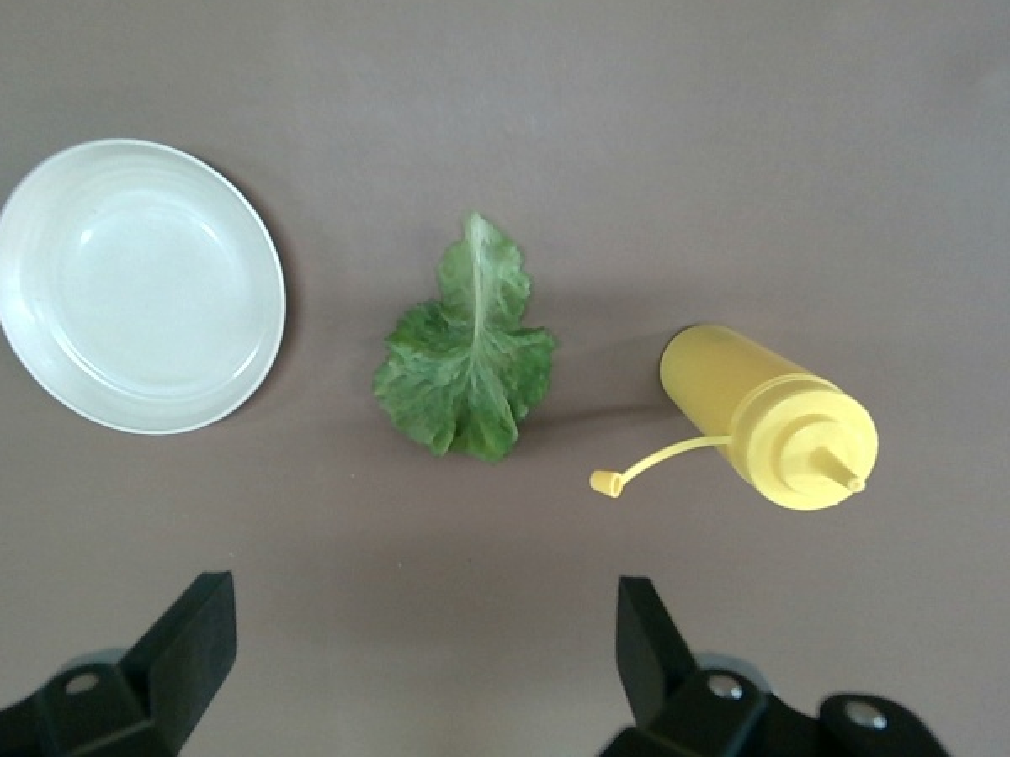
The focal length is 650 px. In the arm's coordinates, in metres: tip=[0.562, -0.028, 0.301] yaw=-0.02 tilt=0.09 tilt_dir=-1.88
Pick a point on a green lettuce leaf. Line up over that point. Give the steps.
Green lettuce leaf: at (465, 374)
Going straight down, the gripper lands at: (466, 358)
Offset right in the image ~ -0.001 m
Offset up in the image ~ -0.011 m
Image right, in the arm's axes = (cos(yaw), sin(yaw)) = (cos(-0.02), sin(-0.02)) = (1.000, -0.020)
Image up, in the arm's axes = (-sin(yaw), cos(yaw)) = (0.020, 1.000)
Move = offset right * image right + offset up * image up = -0.001 * (1.000, -0.020) + (-0.011) * (0.020, 1.000) = (-0.001, -0.011) m
Target = tip + move = (0.562, -0.028) + (-0.001, -0.011) = (0.561, -0.039) m
Distance to move = sqrt((-0.001)**2 + (-0.011)**2) = 0.011 m
Lined up before the move (within 0.02 m)? 0.011 < 0.02, so yes
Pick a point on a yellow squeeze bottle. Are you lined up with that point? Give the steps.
Yellow squeeze bottle: at (792, 433)
Going straight down, the gripper lands at: (466, 358)
Offset right in the image ~ 0.153 m
Offset up in the image ~ -0.005 m
Image right, in the arm's axes = (cos(yaw), sin(yaw)) = (cos(-0.02), sin(-0.02)) = (1.000, -0.020)
Image up, in the arm's axes = (-sin(yaw), cos(yaw)) = (0.020, 1.000)
Move = offset right * image right + offset up * image up = 0.153 * (1.000, -0.020) + (-0.005) * (0.020, 1.000) = (0.153, -0.008) m
Target = tip + move = (0.562, -0.028) + (0.153, -0.008) = (0.715, -0.036) m
Distance to move = sqrt(0.153**2 + (-0.008)**2) = 0.153 m
Lined up (within 0.02 m)? 0.153 >= 0.02, so no
